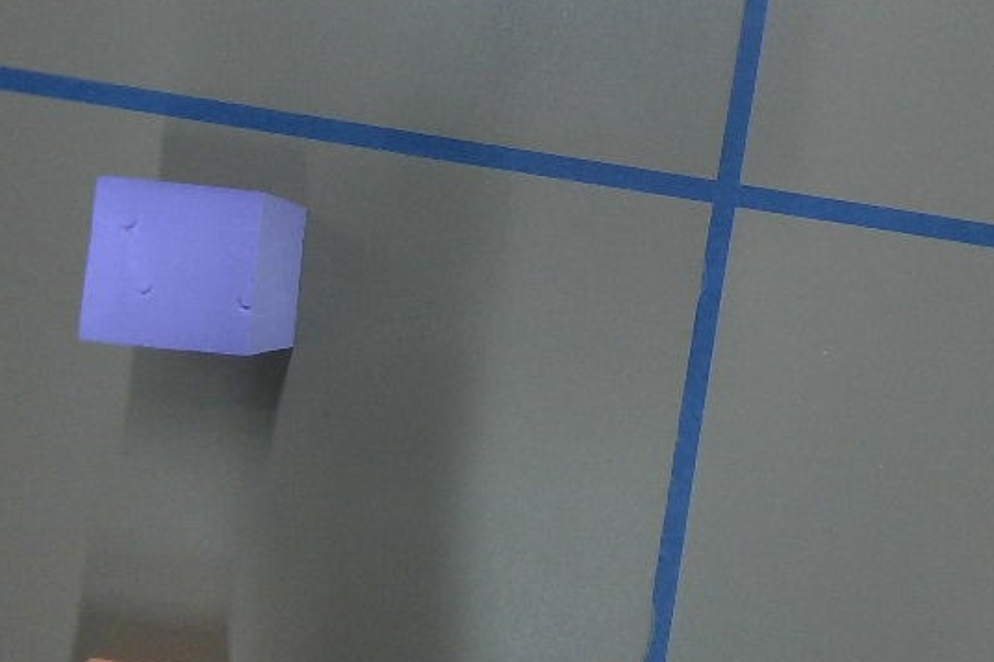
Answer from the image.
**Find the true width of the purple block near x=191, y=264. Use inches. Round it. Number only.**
3

